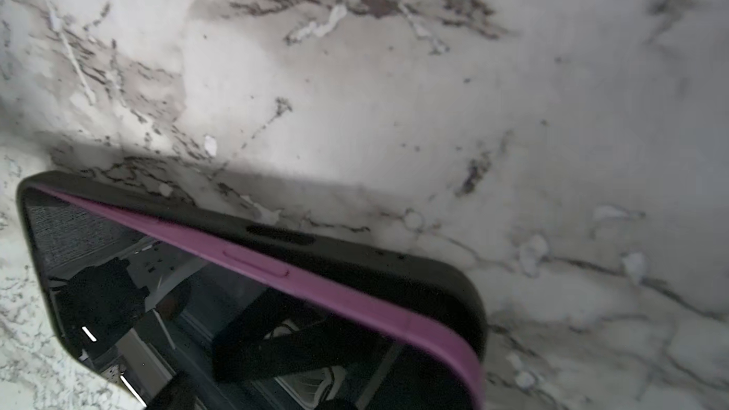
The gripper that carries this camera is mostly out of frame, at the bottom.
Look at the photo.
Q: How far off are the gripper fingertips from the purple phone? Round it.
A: 1 centimeter.
